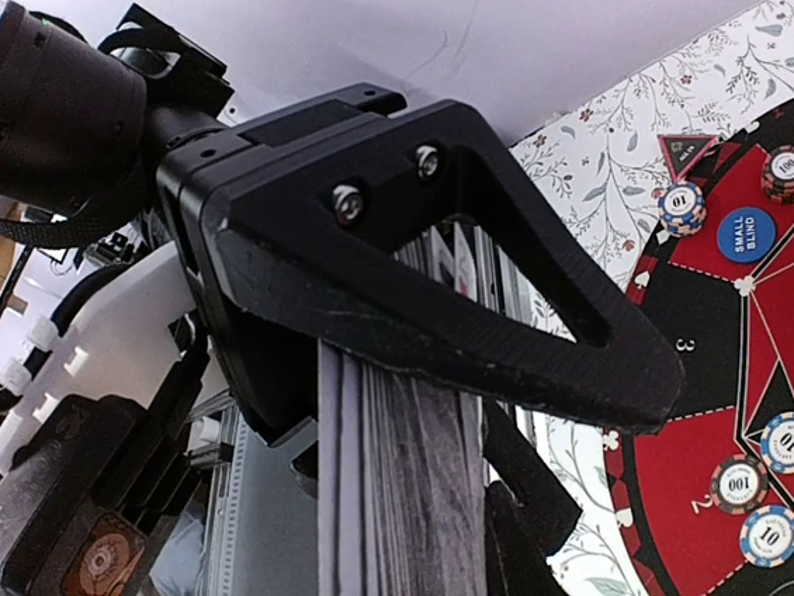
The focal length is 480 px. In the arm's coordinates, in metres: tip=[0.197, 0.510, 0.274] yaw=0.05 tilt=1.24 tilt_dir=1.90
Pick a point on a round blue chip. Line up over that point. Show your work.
Round blue chip: at (746, 236)
Where the gripper would land: (698, 529)
Error right in the image ~ 0.100 m
Error up in the image ~ 0.190 m
Image right, in the arm's axes = (cos(yaw), sin(yaw)) = (cos(0.05), sin(0.05)) = (0.999, 0.050)
Image up, in the arm's axes = (-sin(yaw), cos(yaw)) = (-0.050, 0.999)
Move = error right * image right + error up * image up = 0.100 * (0.999, 0.050) + 0.190 * (-0.050, 0.999) = (0.090, 0.195) m
New position = tip + move = (0.197, 0.510) + (0.090, 0.195) = (0.287, 0.705) m
Distance to move = sqrt(0.090**2 + 0.195**2) = 0.215 m
Lined up already (within 0.02 m)? 0.215 >= 0.02, so no
